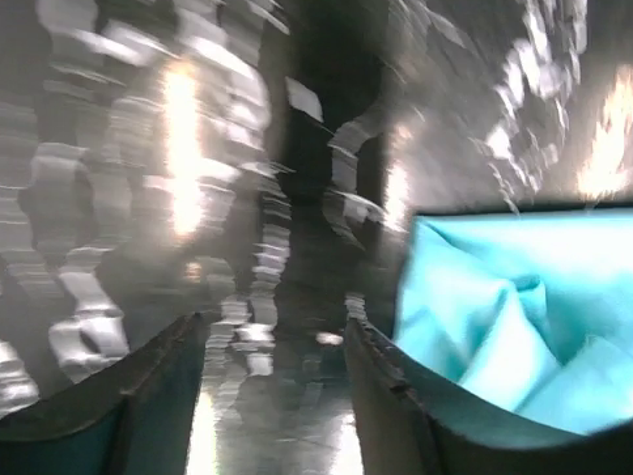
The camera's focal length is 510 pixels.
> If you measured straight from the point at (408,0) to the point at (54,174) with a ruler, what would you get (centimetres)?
They're about 14.1 cm apart.
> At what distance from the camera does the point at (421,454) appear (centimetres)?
It's about 7.7 cm away.
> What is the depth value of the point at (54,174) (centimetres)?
Somewhere near 19.0 cm.
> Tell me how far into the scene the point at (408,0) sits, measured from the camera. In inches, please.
I'd estimate 6.6 in.
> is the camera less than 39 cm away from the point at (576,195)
Yes.
